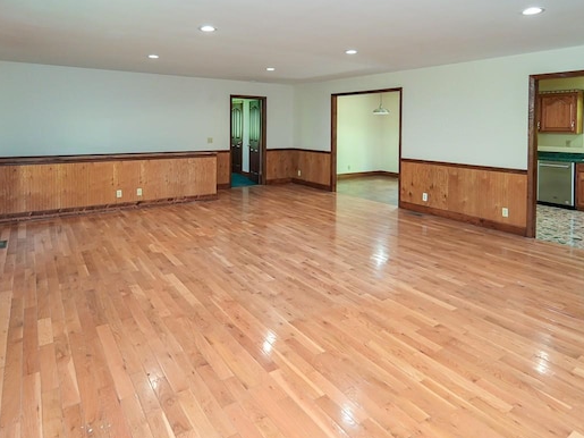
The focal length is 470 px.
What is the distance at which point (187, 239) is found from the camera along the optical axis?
5.69m

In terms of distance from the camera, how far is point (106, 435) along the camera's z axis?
2054mm

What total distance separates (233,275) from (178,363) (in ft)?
5.52

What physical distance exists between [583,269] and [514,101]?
8.29 feet

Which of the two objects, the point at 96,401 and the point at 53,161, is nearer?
the point at 96,401

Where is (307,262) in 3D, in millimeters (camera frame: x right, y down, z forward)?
(164, 447, 4751)

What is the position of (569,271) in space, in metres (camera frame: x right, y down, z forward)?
(2.67, 0.51, 4.40)

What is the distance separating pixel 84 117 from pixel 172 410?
727cm

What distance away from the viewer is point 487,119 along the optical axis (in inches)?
251

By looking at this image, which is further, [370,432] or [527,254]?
[527,254]

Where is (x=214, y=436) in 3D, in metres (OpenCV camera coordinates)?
(-0.34, 0.95, 2.04)

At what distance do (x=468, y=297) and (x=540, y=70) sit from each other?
3.50 metres

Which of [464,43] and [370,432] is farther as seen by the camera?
[464,43]

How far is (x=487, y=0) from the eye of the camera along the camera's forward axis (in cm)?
353

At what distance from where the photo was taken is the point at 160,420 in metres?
2.15

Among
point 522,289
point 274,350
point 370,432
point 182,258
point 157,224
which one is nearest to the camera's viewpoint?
point 370,432

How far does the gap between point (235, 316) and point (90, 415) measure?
1331 millimetres

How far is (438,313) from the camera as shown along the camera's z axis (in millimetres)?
3410

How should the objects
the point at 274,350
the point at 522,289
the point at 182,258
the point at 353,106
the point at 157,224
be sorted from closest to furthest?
the point at 274,350 < the point at 522,289 < the point at 182,258 < the point at 157,224 < the point at 353,106

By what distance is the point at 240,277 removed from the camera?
428cm

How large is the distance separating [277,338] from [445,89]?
17.6 ft

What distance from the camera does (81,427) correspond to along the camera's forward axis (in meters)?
2.11

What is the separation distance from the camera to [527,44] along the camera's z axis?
5222 mm
